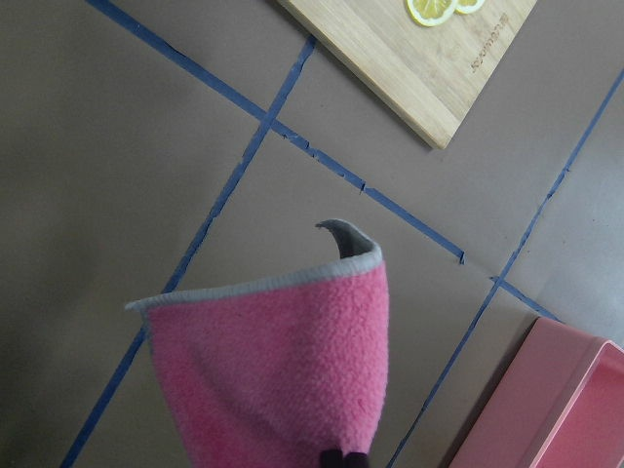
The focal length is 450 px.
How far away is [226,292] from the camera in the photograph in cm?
18.2

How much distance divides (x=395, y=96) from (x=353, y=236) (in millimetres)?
287

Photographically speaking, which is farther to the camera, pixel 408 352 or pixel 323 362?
pixel 408 352

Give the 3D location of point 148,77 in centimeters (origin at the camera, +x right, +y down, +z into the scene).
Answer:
(-13.1, -12.8, 36.3)

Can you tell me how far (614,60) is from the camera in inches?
23.62

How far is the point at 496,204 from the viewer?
57.4 centimetres

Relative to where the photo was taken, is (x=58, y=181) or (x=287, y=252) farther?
(x=287, y=252)

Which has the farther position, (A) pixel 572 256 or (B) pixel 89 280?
(A) pixel 572 256

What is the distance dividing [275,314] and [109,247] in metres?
0.271

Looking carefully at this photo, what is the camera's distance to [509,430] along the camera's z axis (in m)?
0.628

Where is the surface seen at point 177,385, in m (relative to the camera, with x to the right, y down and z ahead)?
(-0.056, 0.062, 0.189)

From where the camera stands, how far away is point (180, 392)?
7.38 inches

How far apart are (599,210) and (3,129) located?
73.9cm

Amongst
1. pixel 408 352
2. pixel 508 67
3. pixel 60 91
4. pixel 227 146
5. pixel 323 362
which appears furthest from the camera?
pixel 408 352

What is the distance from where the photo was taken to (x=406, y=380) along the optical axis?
1.929ft

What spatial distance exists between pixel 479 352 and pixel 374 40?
443 mm

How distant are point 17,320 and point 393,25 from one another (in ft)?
1.377

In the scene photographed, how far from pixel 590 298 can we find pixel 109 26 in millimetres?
758

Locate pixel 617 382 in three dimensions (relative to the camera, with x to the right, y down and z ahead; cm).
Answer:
(51.3, 24.6, 75.8)

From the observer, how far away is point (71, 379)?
1.316 ft

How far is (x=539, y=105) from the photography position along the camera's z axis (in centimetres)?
56.0

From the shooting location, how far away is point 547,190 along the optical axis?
2.001 ft

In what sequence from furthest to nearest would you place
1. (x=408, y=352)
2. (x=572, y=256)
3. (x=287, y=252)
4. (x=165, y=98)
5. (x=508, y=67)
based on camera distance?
(x=572, y=256)
(x=408, y=352)
(x=508, y=67)
(x=287, y=252)
(x=165, y=98)
